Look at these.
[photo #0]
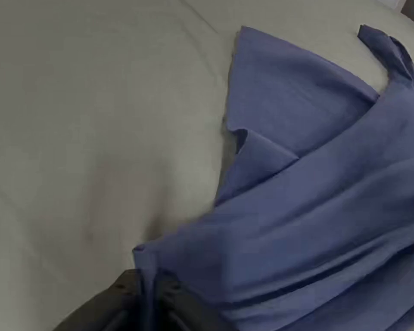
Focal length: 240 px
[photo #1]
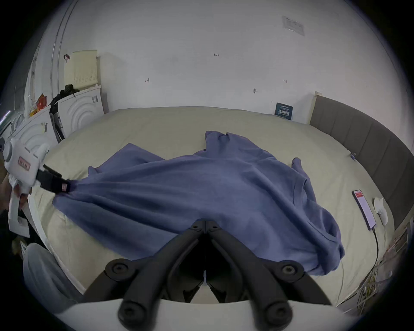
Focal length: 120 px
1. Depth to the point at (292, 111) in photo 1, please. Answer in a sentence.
The camera is 0.875 meters from the point at (292, 111) in photo 1.
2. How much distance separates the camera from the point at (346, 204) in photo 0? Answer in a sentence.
I'd say 0.184 meters.
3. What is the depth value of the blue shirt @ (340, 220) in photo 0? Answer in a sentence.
The camera is 0.179 meters from the blue shirt @ (340, 220) in photo 0.
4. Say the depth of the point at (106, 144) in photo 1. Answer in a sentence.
Its depth is about 0.372 meters.
